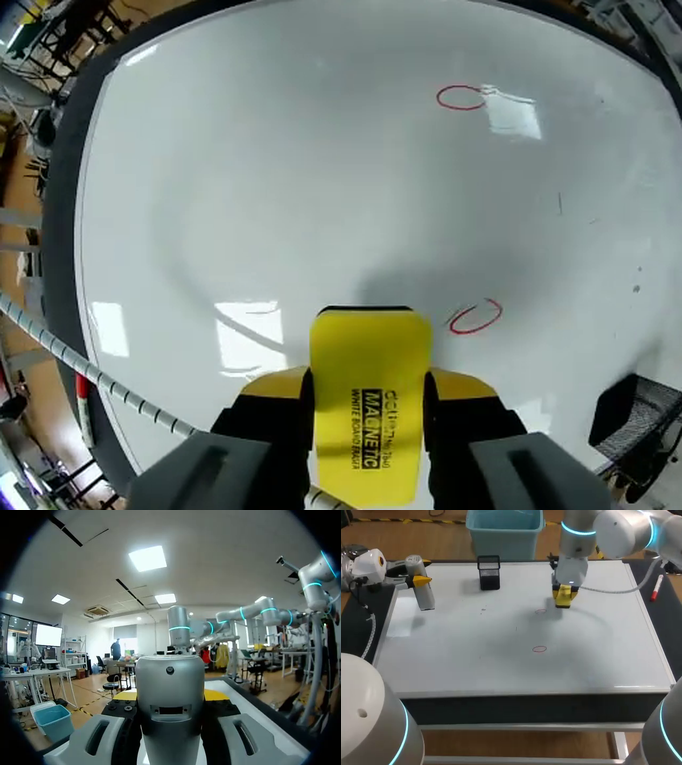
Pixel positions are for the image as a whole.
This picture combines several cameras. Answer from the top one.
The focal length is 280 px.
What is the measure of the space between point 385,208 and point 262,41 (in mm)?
187

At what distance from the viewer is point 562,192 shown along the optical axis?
16.4 centimetres

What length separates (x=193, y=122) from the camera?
0.184 meters

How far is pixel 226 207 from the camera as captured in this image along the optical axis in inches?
7.07

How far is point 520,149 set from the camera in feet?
0.550

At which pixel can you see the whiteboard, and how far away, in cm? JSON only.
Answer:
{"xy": [270, 166], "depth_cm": 17.8}

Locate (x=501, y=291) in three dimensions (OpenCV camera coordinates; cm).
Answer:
(10.9, 2.5, 16.6)

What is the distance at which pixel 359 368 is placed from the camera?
9.5cm

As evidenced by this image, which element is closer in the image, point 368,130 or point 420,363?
point 420,363

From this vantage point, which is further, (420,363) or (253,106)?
(253,106)

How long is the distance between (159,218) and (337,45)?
197 millimetres

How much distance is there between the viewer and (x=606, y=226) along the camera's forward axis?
0.160 m

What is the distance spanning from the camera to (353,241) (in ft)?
0.569

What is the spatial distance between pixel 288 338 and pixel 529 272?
0.173 m

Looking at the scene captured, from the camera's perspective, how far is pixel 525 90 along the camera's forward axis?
16.8cm

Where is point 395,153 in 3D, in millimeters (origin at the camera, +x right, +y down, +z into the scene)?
(35, -68, 173)

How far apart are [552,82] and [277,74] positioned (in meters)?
0.250
